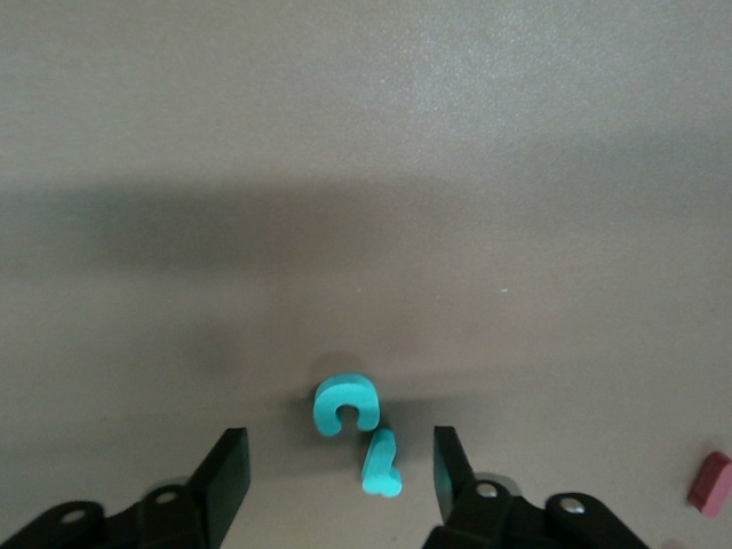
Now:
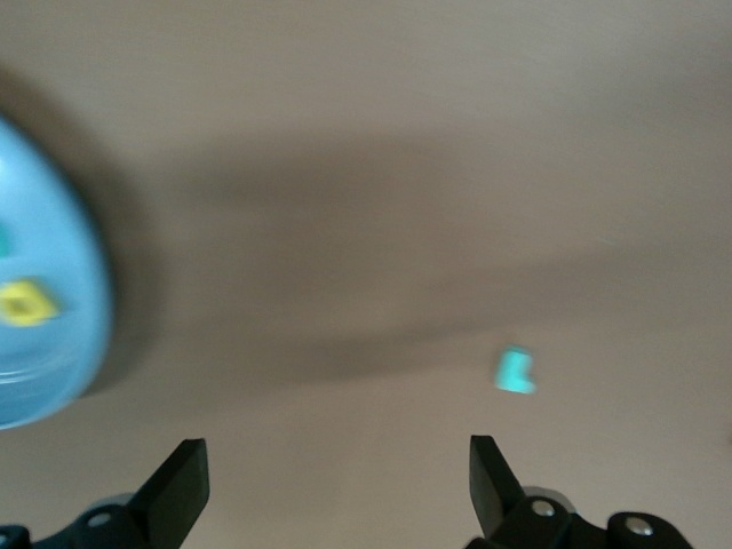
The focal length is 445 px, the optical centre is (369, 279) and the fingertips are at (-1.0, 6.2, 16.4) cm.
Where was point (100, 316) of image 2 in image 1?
out of view
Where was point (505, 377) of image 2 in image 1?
[372, 475]
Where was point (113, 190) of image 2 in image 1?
out of view
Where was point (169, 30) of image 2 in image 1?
out of view
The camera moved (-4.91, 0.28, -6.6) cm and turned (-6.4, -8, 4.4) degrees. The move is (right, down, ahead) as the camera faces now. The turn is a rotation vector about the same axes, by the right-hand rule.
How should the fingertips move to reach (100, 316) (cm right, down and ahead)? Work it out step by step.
In image 1: out of view, so can't triangulate
Depth ≈ 23.3 cm
Right of the camera ≈ -14.3 cm
Down from the camera ≈ 1.9 cm
Offset = (right, down, depth) - fingertips = (-14.3, 1.9, 23.3) - (-1.0, 6.2, 16.4) = (-13.3, -4.3, 6.9) cm
Would the fingertips close on that exact spot? no
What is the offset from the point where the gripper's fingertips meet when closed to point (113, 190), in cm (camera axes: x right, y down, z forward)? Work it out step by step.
In image 1: out of view, so can't triangulate
Depth ≈ 21.6 cm
Right of the camera ≈ -12.6 cm
Down from the camera ≈ -4.4 cm
Offset = (right, down, depth) - fingertips = (-12.6, -4.4, 21.6) - (-1.0, 6.2, 16.4) = (-11.6, -10.6, 5.2) cm
Would the fingertips close on that exact spot? no
